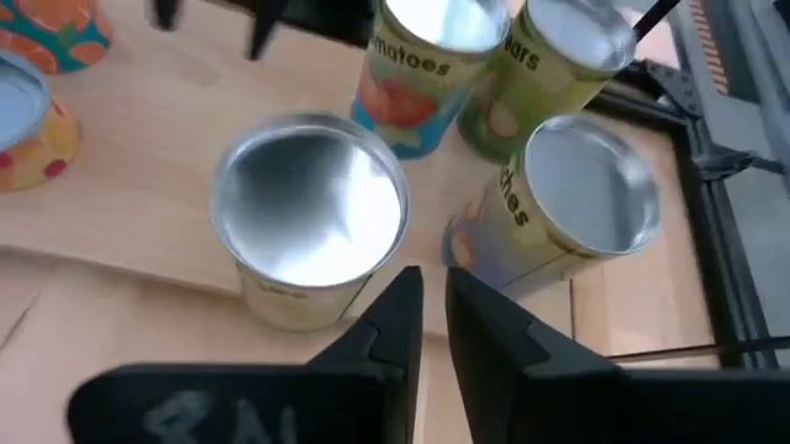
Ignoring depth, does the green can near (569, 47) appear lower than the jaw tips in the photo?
no
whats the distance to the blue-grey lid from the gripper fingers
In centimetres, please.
23.3
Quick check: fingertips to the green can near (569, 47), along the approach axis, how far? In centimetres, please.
13.1
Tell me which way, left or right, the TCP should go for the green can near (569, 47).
right
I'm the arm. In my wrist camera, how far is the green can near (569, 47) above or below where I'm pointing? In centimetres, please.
6.9 up
